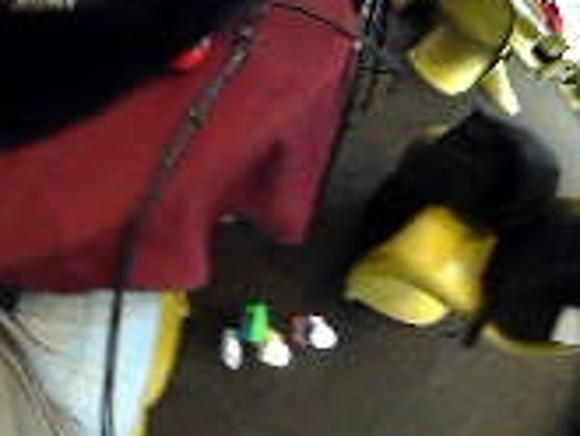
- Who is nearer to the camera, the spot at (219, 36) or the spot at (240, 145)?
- The spot at (240, 145)
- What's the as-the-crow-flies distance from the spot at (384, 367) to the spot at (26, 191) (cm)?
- 114.6cm
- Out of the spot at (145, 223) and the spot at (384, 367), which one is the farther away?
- The spot at (384, 367)
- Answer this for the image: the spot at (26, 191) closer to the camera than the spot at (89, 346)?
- Yes
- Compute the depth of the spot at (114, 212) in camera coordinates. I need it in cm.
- 17.5cm
